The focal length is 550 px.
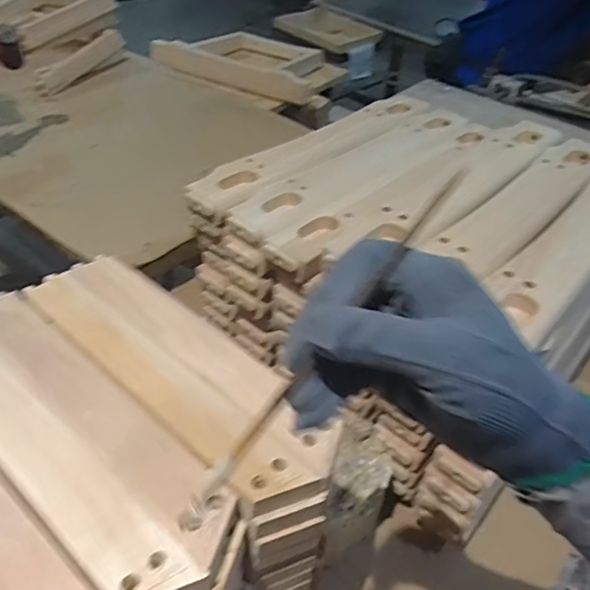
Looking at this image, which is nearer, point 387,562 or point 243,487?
point 243,487

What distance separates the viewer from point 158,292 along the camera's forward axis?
1.566ft

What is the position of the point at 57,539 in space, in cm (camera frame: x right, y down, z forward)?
(-13.5, 13.9, 31.1)

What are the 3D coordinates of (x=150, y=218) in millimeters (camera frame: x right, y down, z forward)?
(-256, -135, 969)

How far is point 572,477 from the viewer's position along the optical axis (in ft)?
0.786

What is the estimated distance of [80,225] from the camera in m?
0.956

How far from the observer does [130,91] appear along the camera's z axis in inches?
57.64

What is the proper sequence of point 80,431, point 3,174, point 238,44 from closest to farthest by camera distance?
point 80,431, point 3,174, point 238,44

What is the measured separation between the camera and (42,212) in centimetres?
98.5

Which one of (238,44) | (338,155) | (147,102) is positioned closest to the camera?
(338,155)

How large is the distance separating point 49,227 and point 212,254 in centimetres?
38.6

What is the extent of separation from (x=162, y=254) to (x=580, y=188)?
0.622 metres

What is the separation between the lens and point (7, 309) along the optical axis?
17.64 inches

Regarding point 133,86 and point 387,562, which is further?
point 133,86

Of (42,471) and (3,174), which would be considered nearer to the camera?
(42,471)

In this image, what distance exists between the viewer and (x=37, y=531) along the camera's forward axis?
0.313 m

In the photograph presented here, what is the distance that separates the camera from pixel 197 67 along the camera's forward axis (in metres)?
1.633

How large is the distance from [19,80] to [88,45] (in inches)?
9.29

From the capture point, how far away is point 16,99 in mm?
1365

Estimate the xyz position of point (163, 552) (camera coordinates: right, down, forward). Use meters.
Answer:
(-0.075, 0.146, 0.311)

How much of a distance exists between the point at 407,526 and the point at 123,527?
460mm

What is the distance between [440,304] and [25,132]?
1.249 m

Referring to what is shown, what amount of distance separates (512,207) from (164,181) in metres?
0.662
